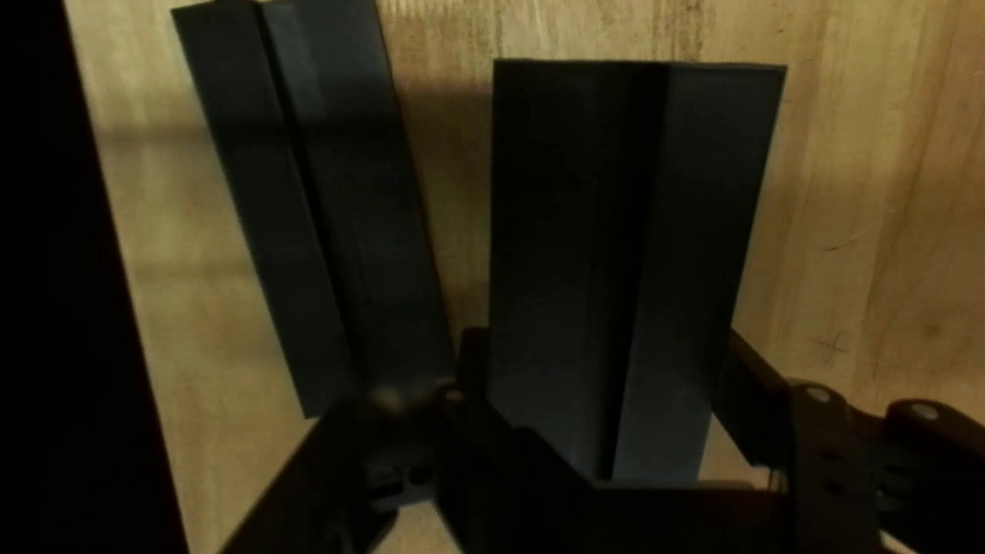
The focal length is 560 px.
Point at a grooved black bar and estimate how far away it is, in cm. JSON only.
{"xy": [217, 25], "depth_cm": 18.2}
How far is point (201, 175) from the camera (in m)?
0.207
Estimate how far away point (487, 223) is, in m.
0.221
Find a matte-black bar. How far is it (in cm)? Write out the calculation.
Pixel: (336, 71)
Endpoints: (317, 201), (416, 177)
Size in the image = √((416 − 317)² + (201 − 177)²) = 102 px
Physical size ≈ 3.7 cm
Depth = focal length × physical size / size in the image = 560 × 3.7 / 102 = 20.3 cm
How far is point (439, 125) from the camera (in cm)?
20.9
